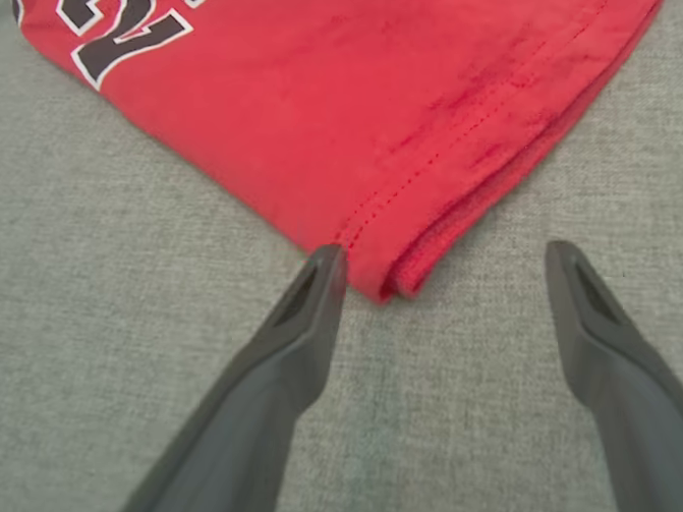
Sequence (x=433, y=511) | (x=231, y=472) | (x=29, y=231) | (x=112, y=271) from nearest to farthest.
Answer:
(x=231, y=472) < (x=433, y=511) < (x=112, y=271) < (x=29, y=231)

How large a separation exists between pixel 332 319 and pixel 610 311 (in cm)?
4.9

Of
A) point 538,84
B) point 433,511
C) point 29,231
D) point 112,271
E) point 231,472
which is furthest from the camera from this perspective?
point 29,231

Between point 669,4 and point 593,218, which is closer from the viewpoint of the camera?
point 593,218

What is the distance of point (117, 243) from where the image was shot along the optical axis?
0.17m

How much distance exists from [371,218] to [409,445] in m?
0.05

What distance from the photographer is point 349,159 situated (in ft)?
0.44

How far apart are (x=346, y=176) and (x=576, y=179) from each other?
0.06 metres

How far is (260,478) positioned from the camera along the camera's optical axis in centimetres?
7.2

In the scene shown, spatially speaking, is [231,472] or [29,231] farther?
[29,231]

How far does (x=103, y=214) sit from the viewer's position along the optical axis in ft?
0.57

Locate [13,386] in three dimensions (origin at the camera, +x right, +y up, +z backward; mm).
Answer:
(-90, -36, -157)

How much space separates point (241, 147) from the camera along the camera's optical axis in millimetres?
152

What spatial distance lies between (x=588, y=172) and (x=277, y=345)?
88 millimetres

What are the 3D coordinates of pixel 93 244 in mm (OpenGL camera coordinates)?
(-76, 4, -169)

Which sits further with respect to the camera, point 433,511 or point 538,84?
point 538,84

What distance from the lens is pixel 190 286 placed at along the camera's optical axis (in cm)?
14.7

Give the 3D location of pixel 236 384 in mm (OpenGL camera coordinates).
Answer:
(-15, -18, -78)

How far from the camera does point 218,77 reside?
6.71 inches

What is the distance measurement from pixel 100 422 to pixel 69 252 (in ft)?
0.19

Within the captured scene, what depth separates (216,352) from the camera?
0.445 ft

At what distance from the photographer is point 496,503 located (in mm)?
99
